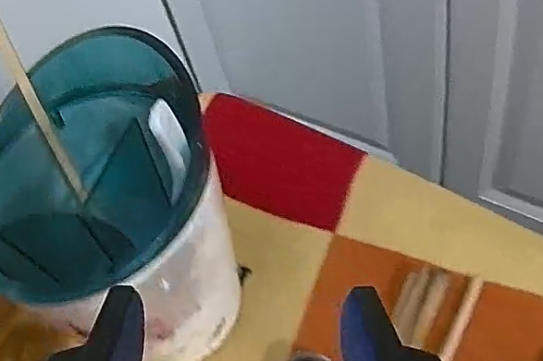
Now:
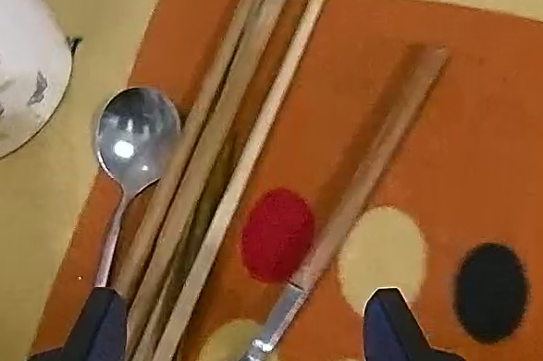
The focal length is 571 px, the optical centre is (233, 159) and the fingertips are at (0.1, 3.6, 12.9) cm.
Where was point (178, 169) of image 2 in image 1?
out of view
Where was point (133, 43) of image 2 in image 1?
[303, 291]
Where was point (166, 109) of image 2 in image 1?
out of view
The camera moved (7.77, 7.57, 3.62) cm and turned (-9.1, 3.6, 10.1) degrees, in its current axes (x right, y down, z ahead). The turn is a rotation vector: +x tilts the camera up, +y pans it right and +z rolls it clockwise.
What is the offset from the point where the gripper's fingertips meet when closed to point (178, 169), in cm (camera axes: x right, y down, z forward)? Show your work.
In image 1: out of view, so can't triangulate
Estimated depth: about 22.7 cm
Right of the camera = (x - centre x) * depth / focal length = (178 - 233) * 22.7 / 571 = -2.2 cm
Down from the camera = (y - centre y) * depth / focal length = (169 - 159) * 22.7 / 571 = 0.4 cm
From the fingertips = (right, down, depth) - fingertips = (-2.2, 0.4, 22.7) - (0.1, 3.6, 12.9) = (-2.3, -3.2, 9.8) cm
Is that point where the fingertips would close? no
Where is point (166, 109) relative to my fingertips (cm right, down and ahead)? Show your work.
In image 1: out of view, so can't triangulate
Estimated depth: about 22.8 cm
Right of the camera = (x - centre x) * depth / focal length = (166 - 233) * 22.8 / 571 = -2.7 cm
Down from the camera = (y - centre y) * depth / focal length = (109 - 159) * 22.8 / 571 = -2.0 cm
From the fingertips = (right, down, depth) - fingertips = (-2.7, -2.0, 22.8) - (0.1, 3.6, 12.9) = (-2.8, -5.6, 9.9) cm
Is that point where the fingertips would close? no
